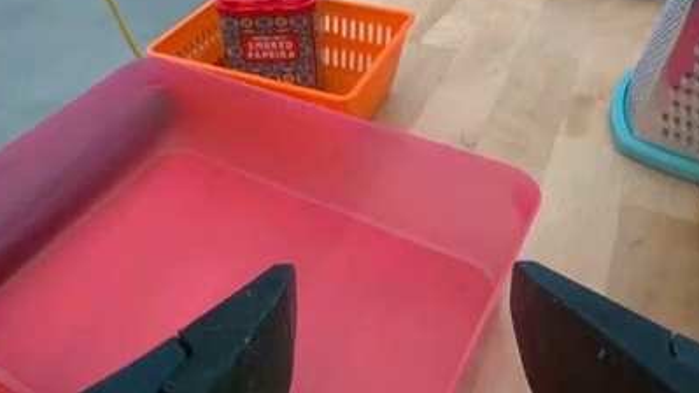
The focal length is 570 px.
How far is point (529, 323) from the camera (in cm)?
9.6
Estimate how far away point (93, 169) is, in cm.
34.3
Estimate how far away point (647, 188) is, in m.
0.339
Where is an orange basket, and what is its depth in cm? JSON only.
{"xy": [365, 28], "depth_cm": 40.7}
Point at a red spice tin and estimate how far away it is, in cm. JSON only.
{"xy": [267, 2], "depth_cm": 36.0}
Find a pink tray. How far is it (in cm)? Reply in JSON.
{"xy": [193, 179], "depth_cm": 36.2}
